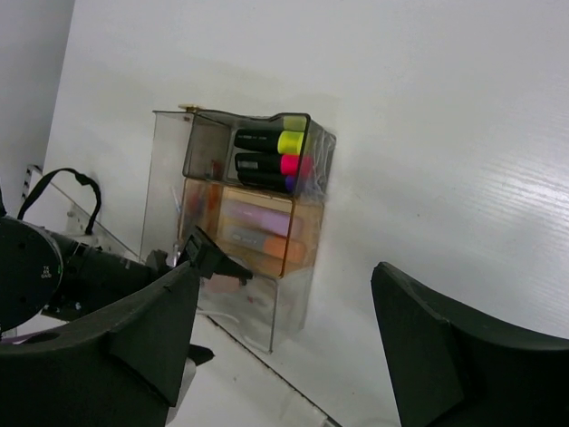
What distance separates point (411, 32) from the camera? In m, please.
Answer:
Around 0.335 m.
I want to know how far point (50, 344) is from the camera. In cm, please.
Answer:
Depth: 6.7 cm.
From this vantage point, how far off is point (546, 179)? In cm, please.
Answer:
Somewhere near 27.3 cm.
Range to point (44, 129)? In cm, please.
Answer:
Roughly 84.2 cm from the viewpoint.
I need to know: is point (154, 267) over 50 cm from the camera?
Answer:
no
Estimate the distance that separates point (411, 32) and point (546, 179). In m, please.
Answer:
Roughly 0.179 m.
